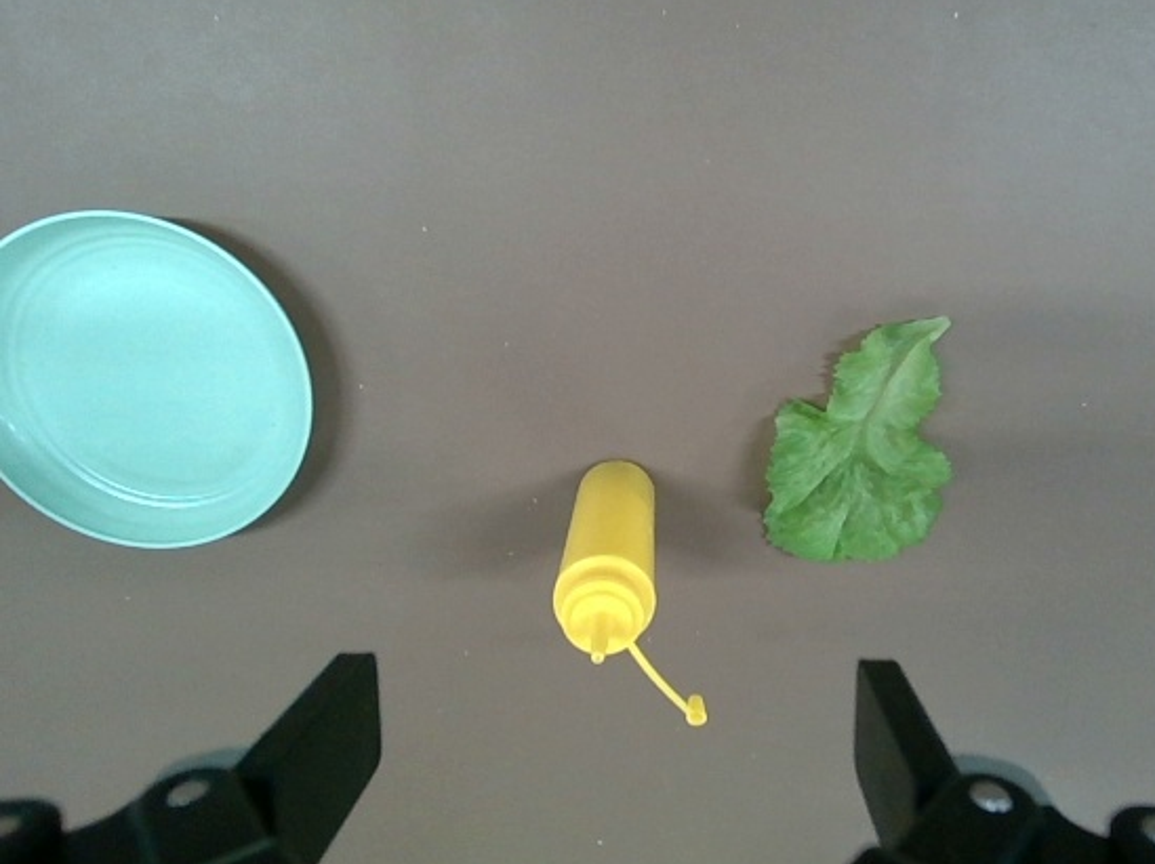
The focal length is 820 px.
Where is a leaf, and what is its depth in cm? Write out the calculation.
Position in the image: (855, 474)
Edges: (858, 341), (858, 560)
Apparent size = 560 - 341 = 219 px
True size ≈ 14.1 cm
Depth = focal length * true size / apparent size = 820 * 14.1 / 219 = 52.8 cm
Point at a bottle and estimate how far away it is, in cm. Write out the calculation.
Position in the image: (604, 560)
Edges: (556, 616), (657, 593)
Apparent size = sqrt((657 - 556)^2 + (616 - 593)^2) = 104 px
True size ≈ 4.7 cm
Depth = focal length * true size / apparent size = 820 * 4.7 / 104 = 37.1 cm
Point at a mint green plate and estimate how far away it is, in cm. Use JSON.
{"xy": [150, 379], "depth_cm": 47.5}
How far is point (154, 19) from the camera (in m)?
0.43
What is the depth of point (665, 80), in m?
0.45
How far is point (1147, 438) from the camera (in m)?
0.51
